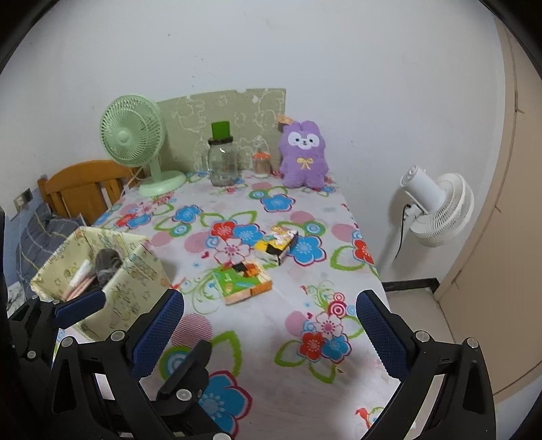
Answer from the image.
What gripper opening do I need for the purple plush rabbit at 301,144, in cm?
12 cm
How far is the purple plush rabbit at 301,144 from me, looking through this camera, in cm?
55 cm
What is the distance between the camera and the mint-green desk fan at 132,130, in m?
0.40 m
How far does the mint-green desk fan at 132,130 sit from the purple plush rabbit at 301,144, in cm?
46 cm
